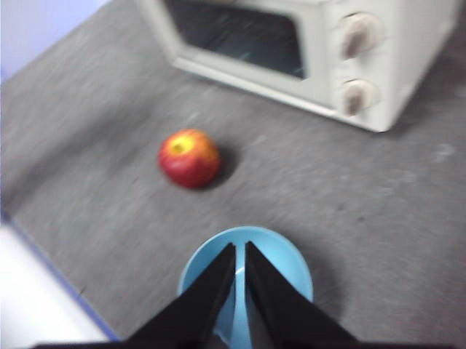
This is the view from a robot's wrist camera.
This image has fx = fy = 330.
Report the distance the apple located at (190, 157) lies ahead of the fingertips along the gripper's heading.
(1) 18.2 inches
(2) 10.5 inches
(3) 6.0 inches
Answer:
2
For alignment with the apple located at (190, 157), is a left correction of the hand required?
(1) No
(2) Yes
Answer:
2
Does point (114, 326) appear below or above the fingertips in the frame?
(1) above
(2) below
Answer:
2
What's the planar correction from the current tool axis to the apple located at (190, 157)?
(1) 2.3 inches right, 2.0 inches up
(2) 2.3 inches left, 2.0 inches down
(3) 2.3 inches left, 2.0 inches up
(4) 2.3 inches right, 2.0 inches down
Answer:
2
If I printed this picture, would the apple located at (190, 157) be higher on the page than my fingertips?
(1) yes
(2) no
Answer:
1
